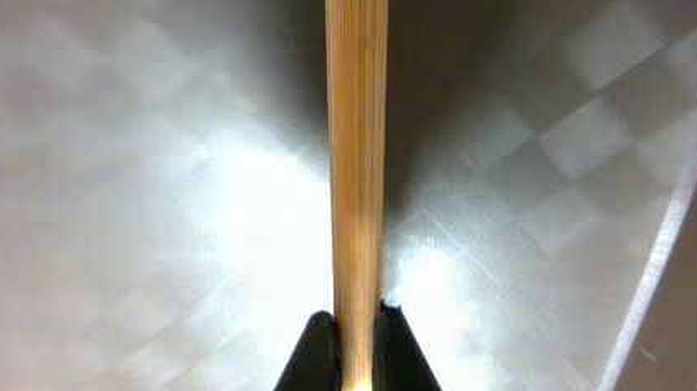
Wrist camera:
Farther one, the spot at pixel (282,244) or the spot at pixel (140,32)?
Between the spot at pixel (282,244) and the spot at pixel (140,32), the object deeper in the scene is the spot at pixel (282,244).
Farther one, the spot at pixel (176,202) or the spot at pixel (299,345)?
Between the spot at pixel (176,202) and the spot at pixel (299,345), the object deeper in the scene is the spot at pixel (176,202).
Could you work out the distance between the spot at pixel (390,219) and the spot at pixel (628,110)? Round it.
The straight-line distance between the spot at pixel (390,219) and the spot at pixel (628,110) is 5 cm.
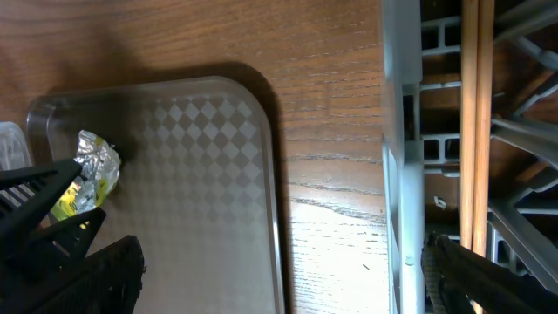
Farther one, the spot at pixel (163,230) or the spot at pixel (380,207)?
Between the spot at pixel (163,230) and the spot at pixel (380,207), the object deeper in the scene is the spot at pixel (163,230).
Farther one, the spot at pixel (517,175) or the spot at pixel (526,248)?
Between the spot at pixel (517,175) and the spot at pixel (526,248), the object deeper in the scene is the spot at pixel (517,175).
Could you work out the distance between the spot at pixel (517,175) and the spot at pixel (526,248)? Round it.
The straight-line distance between the spot at pixel (517,175) and the spot at pixel (526,248) is 6 cm.
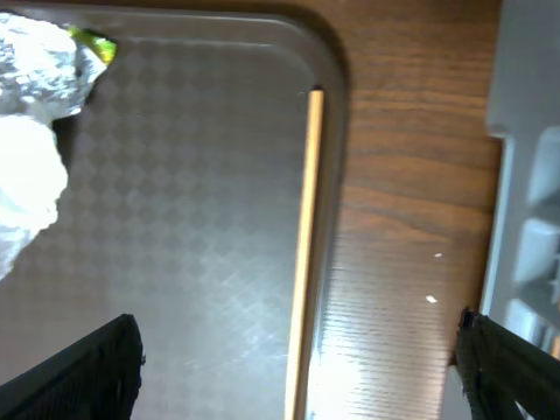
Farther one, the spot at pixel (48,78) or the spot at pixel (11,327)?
Between the spot at pixel (48,78) and the spot at pixel (11,327), the object deeper in the scene is the spot at pixel (11,327).
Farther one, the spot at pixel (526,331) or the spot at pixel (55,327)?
Between the spot at pixel (526,331) and the spot at pixel (55,327), the object deeper in the scene is the spot at pixel (55,327).
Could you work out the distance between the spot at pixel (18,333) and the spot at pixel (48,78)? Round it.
The straight-line distance between the spot at pixel (18,333) and the spot at pixel (48,78) is 20 cm.
